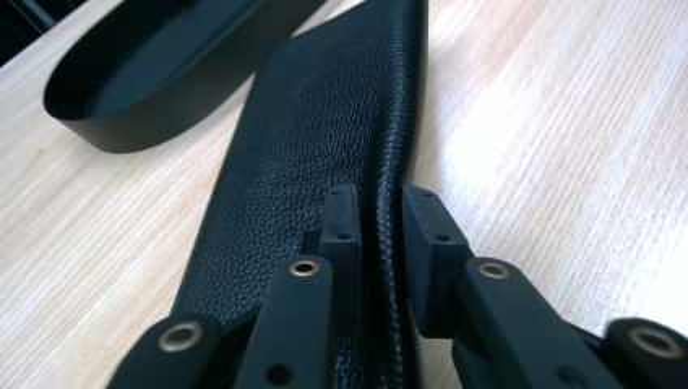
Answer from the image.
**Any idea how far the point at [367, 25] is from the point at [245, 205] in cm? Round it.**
11 cm

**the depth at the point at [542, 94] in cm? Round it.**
15 cm

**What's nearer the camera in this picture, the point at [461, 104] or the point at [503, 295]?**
the point at [503, 295]

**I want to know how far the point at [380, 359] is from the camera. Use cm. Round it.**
8 cm

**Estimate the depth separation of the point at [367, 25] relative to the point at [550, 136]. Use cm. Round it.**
4 cm

